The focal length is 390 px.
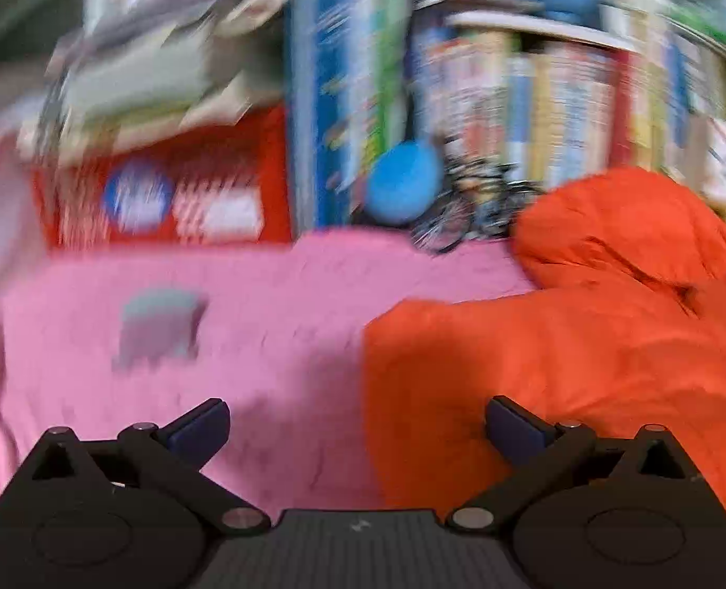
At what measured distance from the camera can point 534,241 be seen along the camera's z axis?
0.308m

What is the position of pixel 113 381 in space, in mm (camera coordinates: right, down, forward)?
(-161, 55, 213)

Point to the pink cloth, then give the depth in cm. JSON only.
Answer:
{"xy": [202, 378], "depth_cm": 21.8}

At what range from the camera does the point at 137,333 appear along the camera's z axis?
0.792ft

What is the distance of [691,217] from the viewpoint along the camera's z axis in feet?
0.935

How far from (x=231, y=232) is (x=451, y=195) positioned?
0.224 metres

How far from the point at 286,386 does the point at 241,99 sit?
20.5cm

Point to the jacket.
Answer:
(596, 346)

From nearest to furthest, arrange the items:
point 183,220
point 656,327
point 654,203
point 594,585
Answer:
point 594,585 < point 656,327 < point 654,203 < point 183,220

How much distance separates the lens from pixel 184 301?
26.4 cm

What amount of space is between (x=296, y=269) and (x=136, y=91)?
22.6cm

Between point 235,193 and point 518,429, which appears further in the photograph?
point 235,193

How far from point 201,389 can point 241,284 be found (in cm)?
12.8

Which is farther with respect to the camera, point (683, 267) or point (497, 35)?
point (497, 35)

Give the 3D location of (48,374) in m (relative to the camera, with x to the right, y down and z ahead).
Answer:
(-0.228, 0.055, 0.213)

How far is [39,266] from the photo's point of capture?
1.250 feet

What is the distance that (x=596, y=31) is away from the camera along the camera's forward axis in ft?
0.923

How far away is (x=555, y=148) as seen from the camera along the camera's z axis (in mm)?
373

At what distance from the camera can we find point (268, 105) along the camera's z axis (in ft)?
1.043
